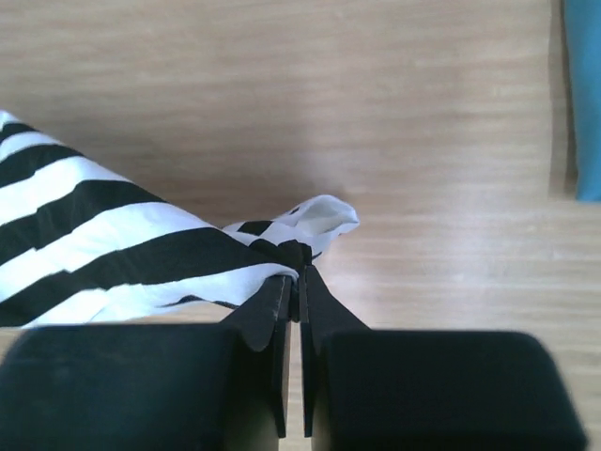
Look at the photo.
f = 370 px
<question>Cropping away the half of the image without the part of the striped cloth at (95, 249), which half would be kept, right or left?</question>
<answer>left</answer>
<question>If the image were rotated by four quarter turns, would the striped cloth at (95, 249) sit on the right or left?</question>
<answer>left</answer>
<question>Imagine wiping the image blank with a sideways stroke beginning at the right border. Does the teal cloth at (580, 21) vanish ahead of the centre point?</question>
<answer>yes</answer>
